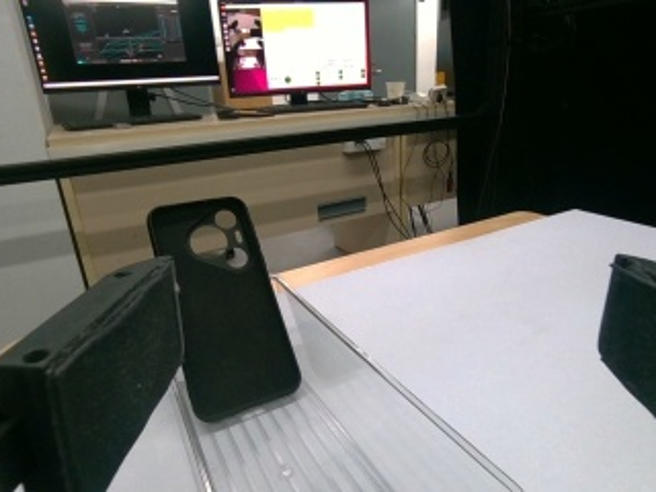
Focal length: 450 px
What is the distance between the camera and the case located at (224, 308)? ~0.34 meters.
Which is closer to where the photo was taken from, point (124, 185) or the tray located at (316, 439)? The tray located at (316, 439).
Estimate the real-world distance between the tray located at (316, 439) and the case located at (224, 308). ~0.12 meters.
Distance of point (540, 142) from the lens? ~1.55 meters.
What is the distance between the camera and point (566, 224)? ~0.65 meters.
